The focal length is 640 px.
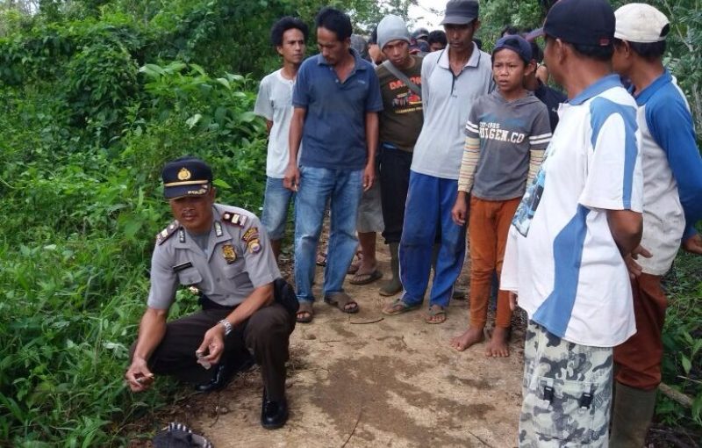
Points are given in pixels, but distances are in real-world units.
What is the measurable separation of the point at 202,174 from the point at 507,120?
1.72 metres

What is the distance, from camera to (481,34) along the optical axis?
11.4 meters

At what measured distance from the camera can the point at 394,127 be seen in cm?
455

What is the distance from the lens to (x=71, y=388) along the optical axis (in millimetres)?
3266

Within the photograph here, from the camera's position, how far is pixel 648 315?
2635 mm

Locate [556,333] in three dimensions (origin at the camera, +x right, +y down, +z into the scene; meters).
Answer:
(0.65, 0.34, 2.01)

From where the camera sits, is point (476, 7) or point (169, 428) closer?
point (169, 428)

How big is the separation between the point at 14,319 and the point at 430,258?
8.43 feet

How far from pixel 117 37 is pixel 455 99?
5915 millimetres

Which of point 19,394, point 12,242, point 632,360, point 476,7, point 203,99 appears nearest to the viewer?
point 632,360

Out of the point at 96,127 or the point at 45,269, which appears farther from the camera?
the point at 96,127

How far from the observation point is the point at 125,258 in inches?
183

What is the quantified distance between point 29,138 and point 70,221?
6.60 ft

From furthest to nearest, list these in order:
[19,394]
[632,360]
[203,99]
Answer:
[203,99]
[19,394]
[632,360]

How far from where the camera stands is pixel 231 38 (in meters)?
8.80

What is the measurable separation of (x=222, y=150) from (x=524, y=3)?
14.4 ft

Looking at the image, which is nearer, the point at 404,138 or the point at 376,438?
the point at 376,438

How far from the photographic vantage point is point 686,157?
239cm

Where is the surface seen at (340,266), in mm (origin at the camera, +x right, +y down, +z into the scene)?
(-77, 300, 4516)

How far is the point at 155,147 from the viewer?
18.6 feet

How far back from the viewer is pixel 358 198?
4383mm

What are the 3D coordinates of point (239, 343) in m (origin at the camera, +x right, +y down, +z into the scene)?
(-0.59, 0.63, 3.39)

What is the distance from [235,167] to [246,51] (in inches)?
134
